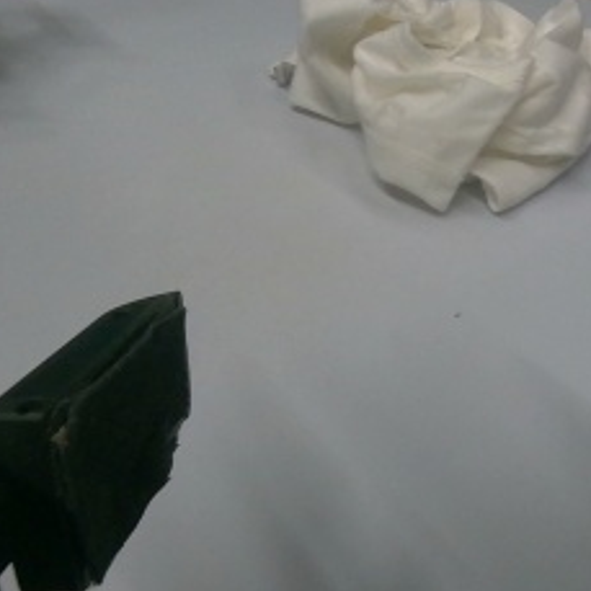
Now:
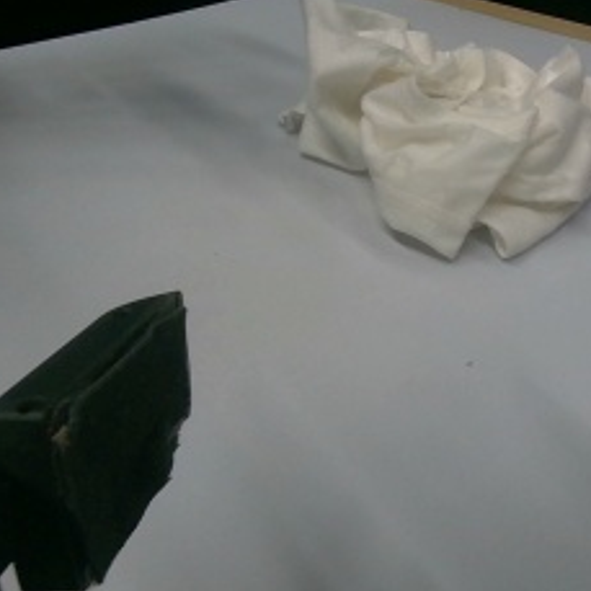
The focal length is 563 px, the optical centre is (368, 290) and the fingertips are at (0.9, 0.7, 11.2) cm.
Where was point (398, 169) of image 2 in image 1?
[390, 118]
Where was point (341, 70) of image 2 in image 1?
[333, 17]
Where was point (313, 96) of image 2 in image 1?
[304, 44]
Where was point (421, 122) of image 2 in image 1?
[414, 70]
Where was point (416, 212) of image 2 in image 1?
[407, 164]
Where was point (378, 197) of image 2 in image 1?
[368, 149]
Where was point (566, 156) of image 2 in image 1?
[562, 108]
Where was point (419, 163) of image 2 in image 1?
[411, 113]
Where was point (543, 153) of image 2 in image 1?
[538, 105]
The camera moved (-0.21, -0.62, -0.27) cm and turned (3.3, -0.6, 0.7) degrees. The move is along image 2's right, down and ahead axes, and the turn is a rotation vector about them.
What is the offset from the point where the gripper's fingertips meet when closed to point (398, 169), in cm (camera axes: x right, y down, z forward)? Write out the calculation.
Match in image 1: (390, 118)
Lens distortion: small
Without the rotation = (390, 118) rotated by (-3.3, 0.6, -0.7) degrees = (394, 153)
Shift in y = 153 - 169 = -16 px
Pixels from centre = 153 - 290 = -137 px
Depth = (focal length * move down - pixels from centre * move ahead) / shift = (563 * (-0.62) - (-137) * (-0.27)) / (-16) = (-349.06 - 36.99) / (-16) = -386.05 / (-16) = 24.1 cm
Right of the camera = (x - centre x) * depth / focal length = (398 - 368) * 24.1 / 563 = 1.3 cm
Down from the camera = (y - centre y) * depth / focal length = (169 - 290) * 24.1 / 563 = -5.2 cm
From the fingertips = (right, down, depth) - fingertips = (1.3, -5.2, 24.1) - (0.9, 0.7, 11.2) = (0.4, -5.9, 12.9) cm
Between the fingers? no
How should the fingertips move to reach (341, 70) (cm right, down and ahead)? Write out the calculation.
Match in image 1: (333, 17)
Lens distortion: small, but the point shifts too little to triangulate reliably
Estimated depth ~ 26.2 cm
Right of the camera = (x - centre x) * depth / focal length = (341 - 368) * 26.2 / 563 = -1.3 cm
Down from the camera = (y - centre y) * depth / focal length = (70 - 290) * 26.2 / 563 = -10.2 cm
From the fingertips = (right, down, depth) - fingertips = (-1.3, -10.2, 26.2) - (0.9, 0.7, 11.2) = (-2.2, -10.9, 15.0) cm
Between the fingers? no
